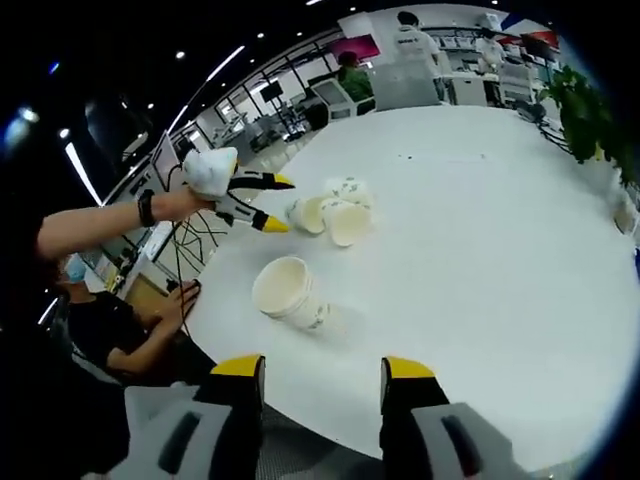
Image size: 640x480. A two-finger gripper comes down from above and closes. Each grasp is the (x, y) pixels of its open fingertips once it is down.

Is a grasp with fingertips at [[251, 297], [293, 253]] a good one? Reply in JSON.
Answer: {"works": false, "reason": "slips"}

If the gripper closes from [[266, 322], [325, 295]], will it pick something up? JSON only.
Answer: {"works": true}

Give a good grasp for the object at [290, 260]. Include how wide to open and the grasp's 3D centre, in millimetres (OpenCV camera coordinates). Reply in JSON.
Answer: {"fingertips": [[268, 323], [317, 271]], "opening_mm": 90, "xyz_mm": [-34, 49, 253]}

